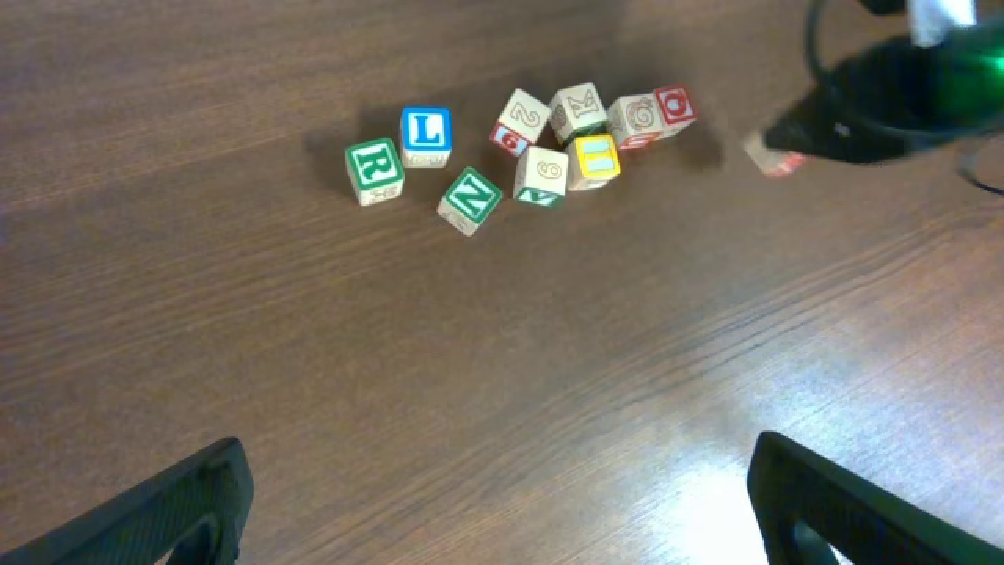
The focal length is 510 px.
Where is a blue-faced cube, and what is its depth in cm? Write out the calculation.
Pixel: (427, 127)
Opposite edges: (425, 107), (425, 167)
Span in pixels = 167 − 107 = 60 px
Physical span ≈ 3.9 cm
Depth = focal length × physical span / span in pixels = 510 × 3.9 / 60 = 33.1 cm
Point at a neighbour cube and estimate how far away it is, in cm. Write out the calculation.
Pixel: (472, 196)
Opposite edges: (451, 224), (487, 179)
Span in pixels = √((487 − 451)² + (224 − 179)²) = 58 px
Physical span ≈ 3.9 cm
Depth = focal length × physical span / span in pixels = 510 × 3.9 / 58 = 34.3 cm
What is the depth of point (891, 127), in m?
0.279
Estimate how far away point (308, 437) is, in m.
0.314
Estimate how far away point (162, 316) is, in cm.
30.4
